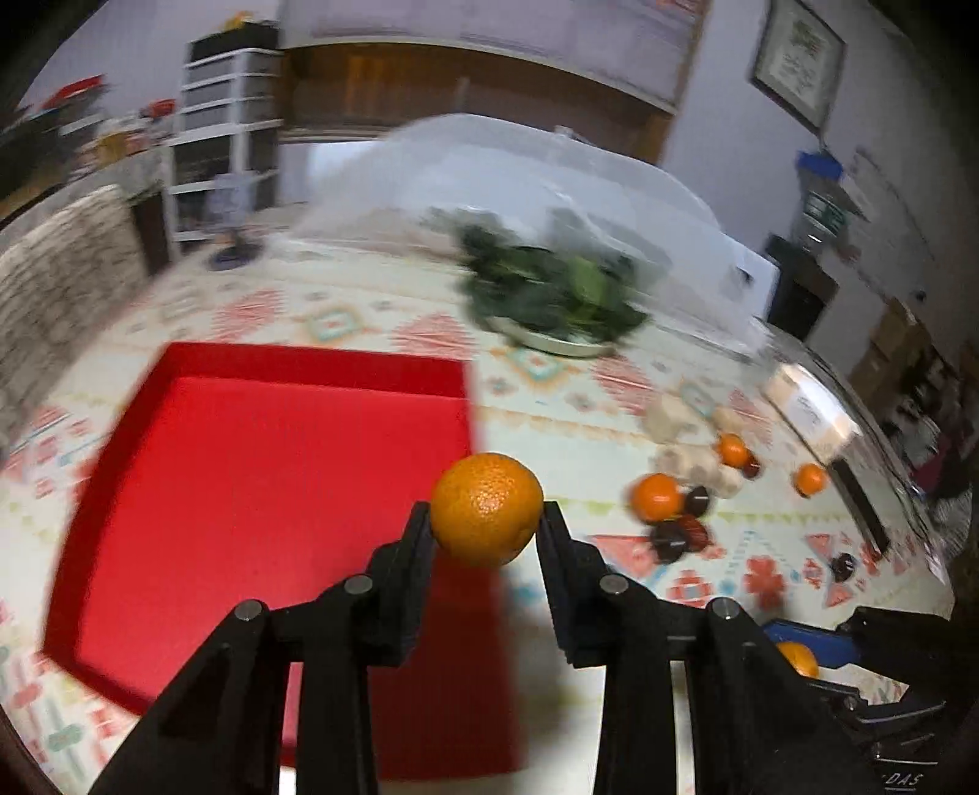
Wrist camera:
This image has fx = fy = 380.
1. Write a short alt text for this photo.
A black two-fingered gripper holds an orange near a red tray on a patterned tablecloth, with leafy greens behind.
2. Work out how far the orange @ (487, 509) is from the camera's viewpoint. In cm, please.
10.9 centimetres
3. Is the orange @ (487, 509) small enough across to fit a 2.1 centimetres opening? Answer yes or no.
no
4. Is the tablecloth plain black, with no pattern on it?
No, it's pale with a colourful pattern.
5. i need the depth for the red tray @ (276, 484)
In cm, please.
19.0 centimetres
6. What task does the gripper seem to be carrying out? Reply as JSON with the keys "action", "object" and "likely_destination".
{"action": "pick and place", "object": "orange", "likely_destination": "red tray"}
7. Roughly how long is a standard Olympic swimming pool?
An Olympic swimming pool is 50 metres long.
